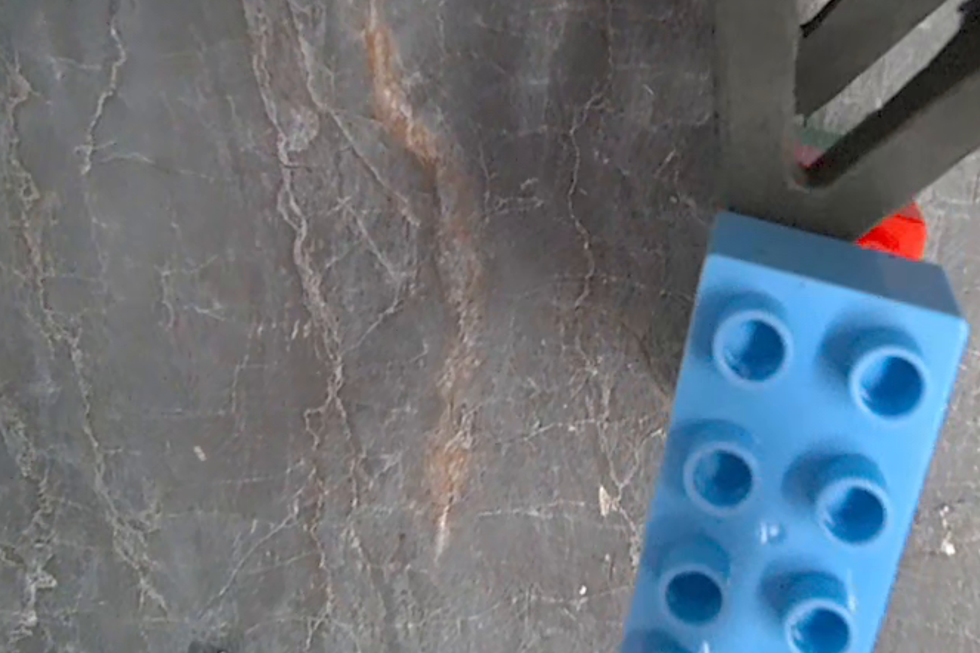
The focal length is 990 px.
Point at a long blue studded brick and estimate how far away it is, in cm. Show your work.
Location: (824, 347)
Opposite edges: (661, 470), (908, 532)
Apparent size = √((908 − 661)² + (532 − 470)²) = 255 px
Real size ≈ 3.1 cm
Depth = focal length × real size / apparent size = 990 × 3.1 / 255 = 12.0 cm
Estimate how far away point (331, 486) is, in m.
0.245
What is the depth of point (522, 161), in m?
0.218
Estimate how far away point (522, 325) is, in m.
0.227
